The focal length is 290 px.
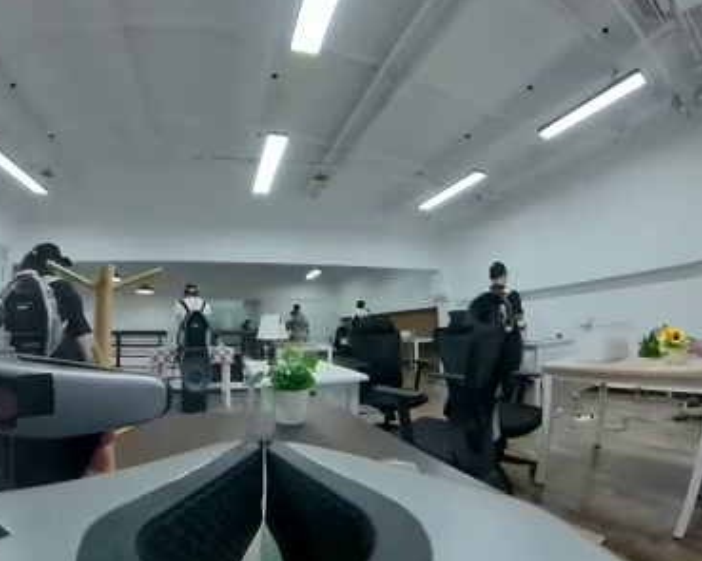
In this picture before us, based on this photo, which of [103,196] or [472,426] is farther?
[103,196]

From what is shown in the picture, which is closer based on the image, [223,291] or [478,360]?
[478,360]

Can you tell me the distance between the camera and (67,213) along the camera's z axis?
317.9 cm

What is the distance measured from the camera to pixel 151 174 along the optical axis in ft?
12.35

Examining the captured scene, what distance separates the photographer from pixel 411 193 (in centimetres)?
502.7

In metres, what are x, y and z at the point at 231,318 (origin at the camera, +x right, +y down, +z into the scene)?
(-2.346, 0.755, 5.317)

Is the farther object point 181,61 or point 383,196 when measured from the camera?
point 383,196

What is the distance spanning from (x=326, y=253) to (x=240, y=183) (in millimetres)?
1927

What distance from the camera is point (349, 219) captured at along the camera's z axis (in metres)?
5.35

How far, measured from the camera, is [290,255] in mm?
4814

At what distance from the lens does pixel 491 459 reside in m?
1.19

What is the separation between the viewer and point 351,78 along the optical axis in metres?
2.82

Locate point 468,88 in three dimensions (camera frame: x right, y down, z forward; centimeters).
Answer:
(138.7, -208.5, 293.4)

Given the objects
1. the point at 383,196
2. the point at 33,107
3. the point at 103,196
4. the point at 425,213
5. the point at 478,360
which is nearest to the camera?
the point at 478,360

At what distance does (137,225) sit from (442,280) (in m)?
5.62

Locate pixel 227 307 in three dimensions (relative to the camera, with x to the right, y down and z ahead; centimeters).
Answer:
(-242.4, 52.3, 531.4)

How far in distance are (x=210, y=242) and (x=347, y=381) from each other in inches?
146.06

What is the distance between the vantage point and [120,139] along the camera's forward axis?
9.554 ft

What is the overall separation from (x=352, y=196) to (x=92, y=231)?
14.807 ft

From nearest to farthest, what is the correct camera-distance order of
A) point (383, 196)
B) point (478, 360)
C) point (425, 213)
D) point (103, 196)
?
point (478, 360) < point (103, 196) < point (383, 196) < point (425, 213)

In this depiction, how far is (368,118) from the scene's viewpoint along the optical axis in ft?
10.89

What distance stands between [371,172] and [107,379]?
451.0cm

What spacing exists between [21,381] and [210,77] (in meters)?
3.54
